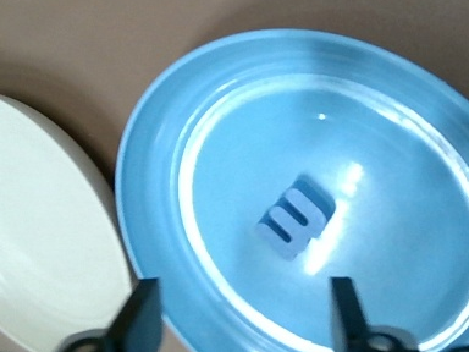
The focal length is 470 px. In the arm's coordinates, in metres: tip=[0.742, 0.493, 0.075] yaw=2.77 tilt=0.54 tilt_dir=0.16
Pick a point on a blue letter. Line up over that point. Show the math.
Blue letter: at (296, 216)
Going straight down, the gripper lands at: (305, 222)
Error right in the picture ≈ -0.004 m
Error up in the picture ≈ 0.002 m
Picture right, in the arm's axes = (cos(yaw), sin(yaw)) = (cos(2.77), sin(2.77)) = (-0.932, 0.363)
Picture up, in the arm's axes = (-sin(yaw), cos(yaw)) = (-0.363, -0.932)
Move = error right × picture right + error up × picture up = -0.004 × (-0.932, 0.363) + 0.002 × (-0.363, -0.932) = (0.003, -0.003) m
Target = tip + move = (0.742, 0.493) + (0.003, -0.003) = (0.745, 0.490) m
Length of the move = √(0.003² + (-0.003)²) = 0.004 m
Lined up already (within 0.02 m)? 0.004 < 0.02, so yes
